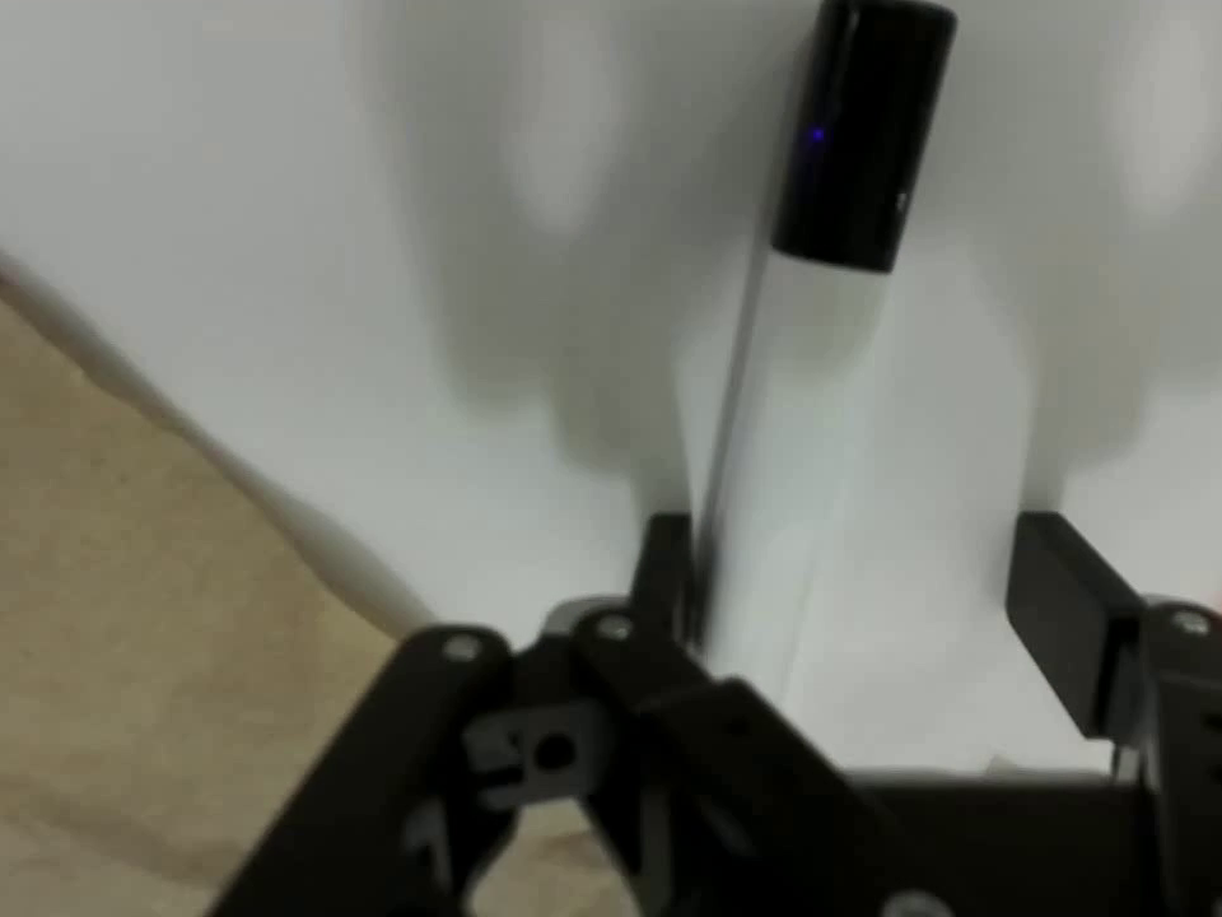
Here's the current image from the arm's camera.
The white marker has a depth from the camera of 4.8 in.
